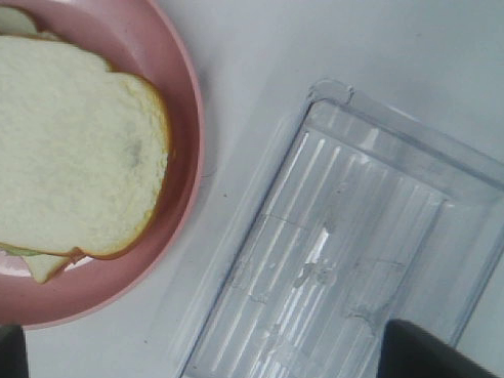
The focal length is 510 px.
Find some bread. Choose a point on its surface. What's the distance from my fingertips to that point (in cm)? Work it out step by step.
Where the fingertips would meet: at (202, 361), depth ≈ 12.0 cm
Bread: at (31, 148), depth ≈ 25.1 cm
Ahead = object depth - fingertip depth = 25.1 - 12.0 = 13.1 cm
Right of the fingertips ≈ -8.3 cm
Down from the fingertips ≈ -7.0 cm
Distance = √(ahead² + right² + down²) = √(13.1² + (-8.3)² + (-7.0)²) = 17.0 cm
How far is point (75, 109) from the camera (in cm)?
25.0
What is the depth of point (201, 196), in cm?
31.1
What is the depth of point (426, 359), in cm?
10.1
